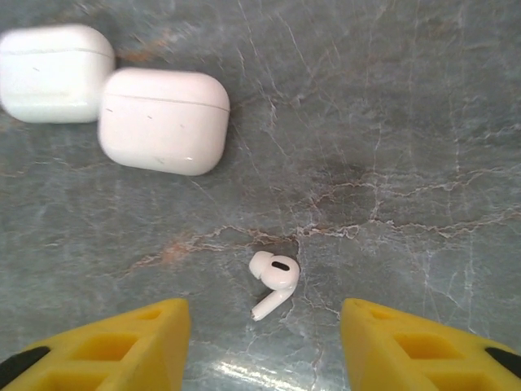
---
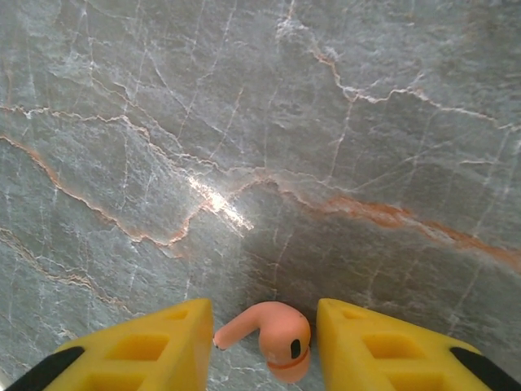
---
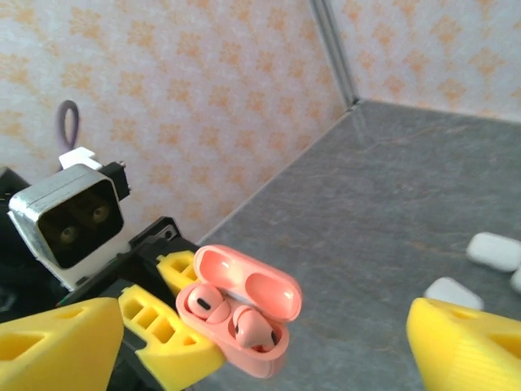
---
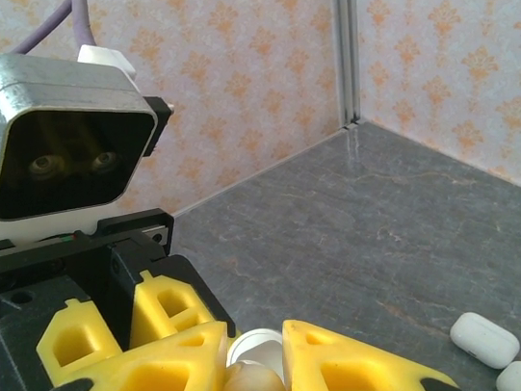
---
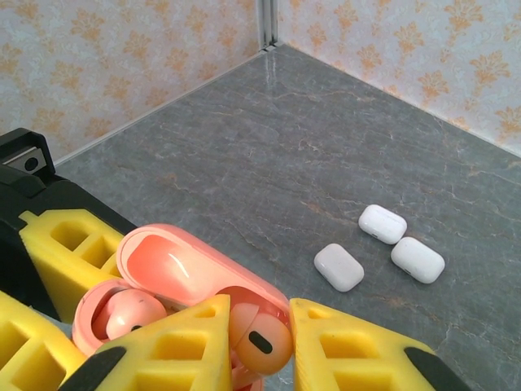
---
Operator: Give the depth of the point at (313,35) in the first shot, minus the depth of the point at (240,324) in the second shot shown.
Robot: 1.7 in
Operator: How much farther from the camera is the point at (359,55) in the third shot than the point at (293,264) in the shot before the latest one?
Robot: 9.7 in
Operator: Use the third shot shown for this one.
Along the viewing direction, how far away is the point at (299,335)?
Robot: 18.5 in
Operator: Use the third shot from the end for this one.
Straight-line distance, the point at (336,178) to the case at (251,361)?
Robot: 22.4 in
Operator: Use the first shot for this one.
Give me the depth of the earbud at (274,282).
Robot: 5.2 in
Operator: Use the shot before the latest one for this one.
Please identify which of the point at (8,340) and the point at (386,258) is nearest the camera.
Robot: The point at (8,340)
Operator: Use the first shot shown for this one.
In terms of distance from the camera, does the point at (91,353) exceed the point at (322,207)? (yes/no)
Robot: No
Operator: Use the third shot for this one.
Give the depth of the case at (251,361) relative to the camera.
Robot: 5.7 in
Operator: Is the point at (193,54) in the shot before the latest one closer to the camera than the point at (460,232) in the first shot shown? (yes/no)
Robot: No
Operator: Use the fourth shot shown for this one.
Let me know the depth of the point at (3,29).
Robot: 20.3 in
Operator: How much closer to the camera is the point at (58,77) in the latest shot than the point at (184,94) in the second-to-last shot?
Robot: 5.1 in
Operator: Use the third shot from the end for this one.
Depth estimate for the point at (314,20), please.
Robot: 30.9 in
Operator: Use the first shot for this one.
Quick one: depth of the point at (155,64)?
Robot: 6.2 in
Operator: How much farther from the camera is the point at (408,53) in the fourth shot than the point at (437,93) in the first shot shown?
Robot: 22.4 in
